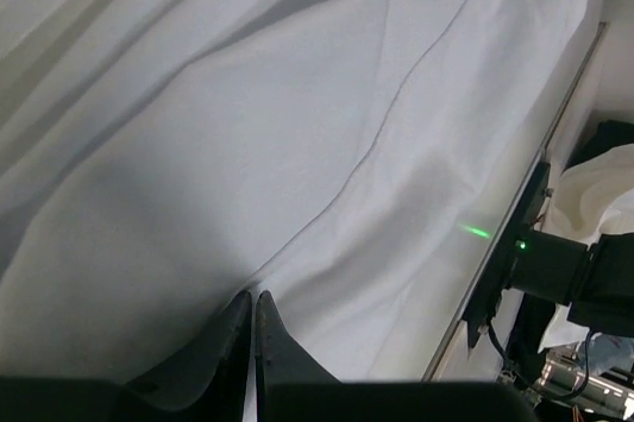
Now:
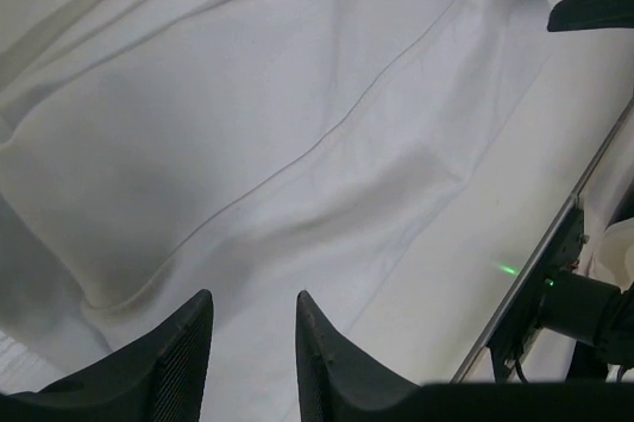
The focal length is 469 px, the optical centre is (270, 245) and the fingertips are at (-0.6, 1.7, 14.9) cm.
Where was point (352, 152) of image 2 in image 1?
[372, 179]
